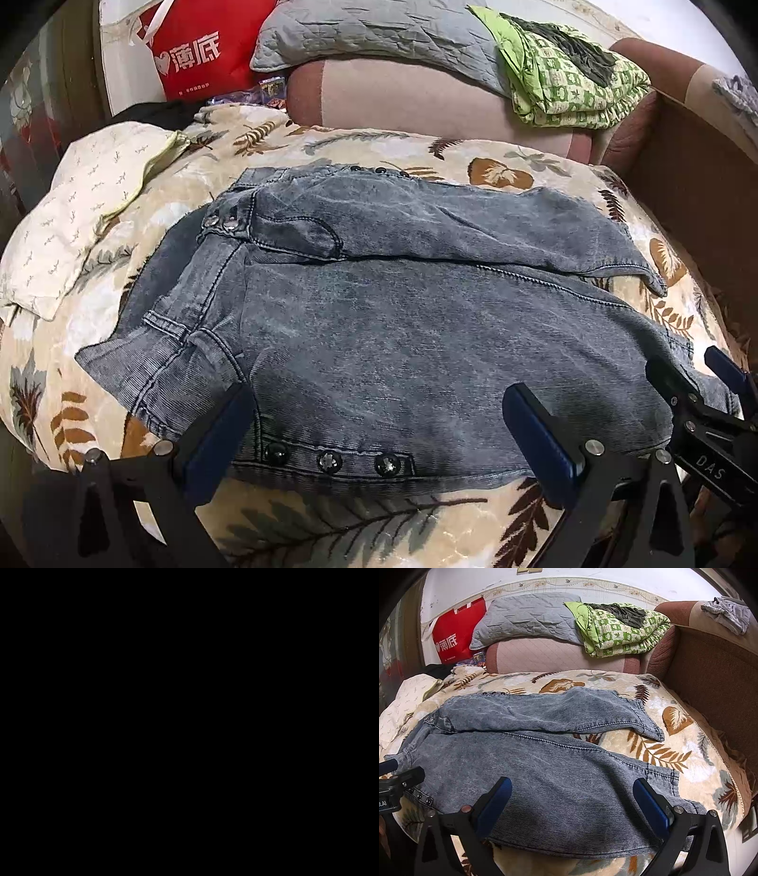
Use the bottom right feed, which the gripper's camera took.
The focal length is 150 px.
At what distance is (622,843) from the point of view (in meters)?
0.13

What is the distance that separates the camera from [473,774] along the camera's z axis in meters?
0.18

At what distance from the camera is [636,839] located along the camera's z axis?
128mm

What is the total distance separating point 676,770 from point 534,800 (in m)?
0.22

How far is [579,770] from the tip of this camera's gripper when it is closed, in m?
0.09

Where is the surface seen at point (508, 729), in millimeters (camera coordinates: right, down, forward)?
(-119, -9, 259)

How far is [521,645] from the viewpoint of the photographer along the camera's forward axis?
0.57m

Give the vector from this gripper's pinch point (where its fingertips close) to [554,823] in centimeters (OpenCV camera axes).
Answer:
(-2.0, 6.6, 1.6)

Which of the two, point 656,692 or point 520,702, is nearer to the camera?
point 520,702

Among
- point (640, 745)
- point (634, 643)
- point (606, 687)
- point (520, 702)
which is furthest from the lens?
point (634, 643)

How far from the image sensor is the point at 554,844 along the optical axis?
0.12 m

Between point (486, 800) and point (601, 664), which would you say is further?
point (601, 664)

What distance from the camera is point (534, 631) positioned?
0.53 m

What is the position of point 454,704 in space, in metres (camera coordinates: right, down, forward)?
(-0.281, -0.072, 0.263)

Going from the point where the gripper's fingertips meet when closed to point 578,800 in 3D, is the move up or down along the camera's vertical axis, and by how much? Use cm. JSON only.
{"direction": "down", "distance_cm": 4.8}

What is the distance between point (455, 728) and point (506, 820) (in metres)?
0.24

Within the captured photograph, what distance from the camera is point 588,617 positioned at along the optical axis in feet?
1.56

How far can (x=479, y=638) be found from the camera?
1.700 feet

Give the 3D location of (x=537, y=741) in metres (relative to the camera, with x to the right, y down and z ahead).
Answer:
(-0.059, 0.013, 0.251)

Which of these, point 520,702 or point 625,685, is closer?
point 520,702

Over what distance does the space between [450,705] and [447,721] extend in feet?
0.23

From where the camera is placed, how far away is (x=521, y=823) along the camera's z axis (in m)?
0.14

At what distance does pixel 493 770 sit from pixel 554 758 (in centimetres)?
10.0

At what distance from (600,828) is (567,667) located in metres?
0.64

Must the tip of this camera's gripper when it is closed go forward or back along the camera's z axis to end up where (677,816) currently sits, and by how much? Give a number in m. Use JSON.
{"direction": "back", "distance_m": 0.073}

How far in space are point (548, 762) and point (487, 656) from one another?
2.340 feet

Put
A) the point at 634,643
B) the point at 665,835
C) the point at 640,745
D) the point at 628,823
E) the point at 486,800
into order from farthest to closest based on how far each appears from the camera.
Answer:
the point at 634,643 > the point at 640,745 > the point at 628,823 > the point at 486,800 > the point at 665,835
